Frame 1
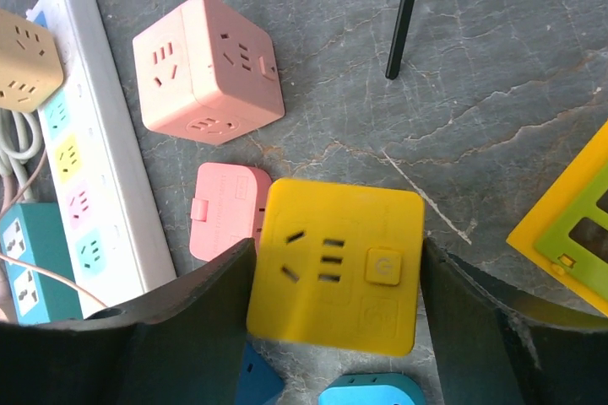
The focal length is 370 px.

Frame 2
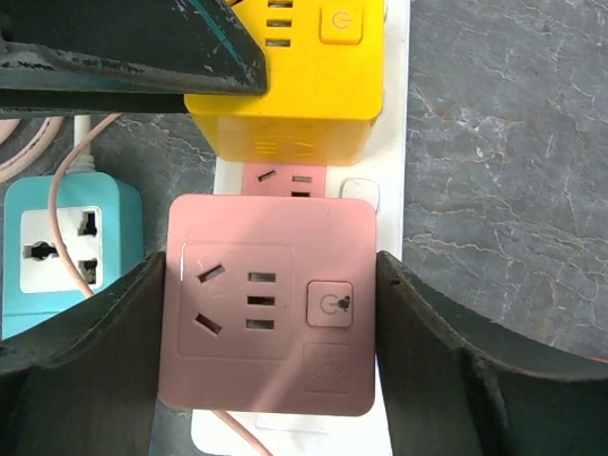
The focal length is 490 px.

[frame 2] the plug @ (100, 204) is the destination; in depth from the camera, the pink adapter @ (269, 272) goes farther
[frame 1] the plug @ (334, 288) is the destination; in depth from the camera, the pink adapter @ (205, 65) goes closer
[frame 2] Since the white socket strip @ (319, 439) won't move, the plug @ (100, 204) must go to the right in the image to meet it.
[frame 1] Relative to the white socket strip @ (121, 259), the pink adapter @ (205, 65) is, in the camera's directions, 8.7 centimeters right, 10.9 centimeters up and 7.3 centimeters back.
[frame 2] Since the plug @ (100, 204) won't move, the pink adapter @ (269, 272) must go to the left in the image to meet it.
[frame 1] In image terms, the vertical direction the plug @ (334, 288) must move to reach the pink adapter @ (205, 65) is up.
